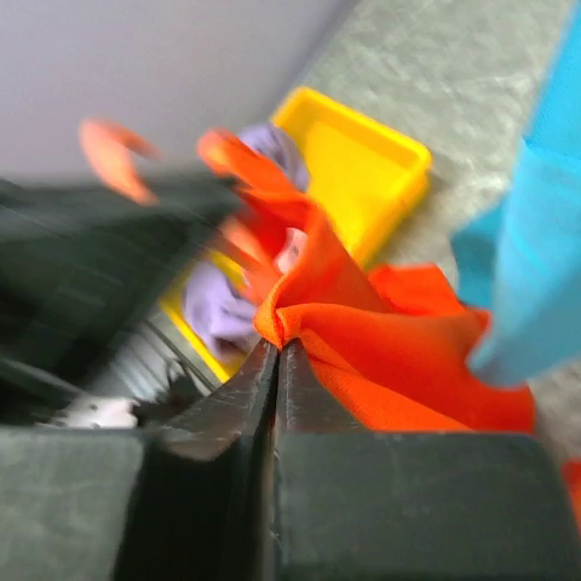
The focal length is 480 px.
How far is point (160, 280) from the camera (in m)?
0.15
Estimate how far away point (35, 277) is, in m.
0.14
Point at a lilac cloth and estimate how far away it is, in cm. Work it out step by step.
Position in the image: (265, 138)
Edges: (252, 126), (309, 175)
Size in pixels = √((309 - 252)² + (175 - 126)²) = 75 px
Real size ≈ 10.7 cm
Depth = focal length × real size / size in pixels = 480 × 10.7 / 75 = 68.5 cm
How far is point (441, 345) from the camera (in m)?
0.24
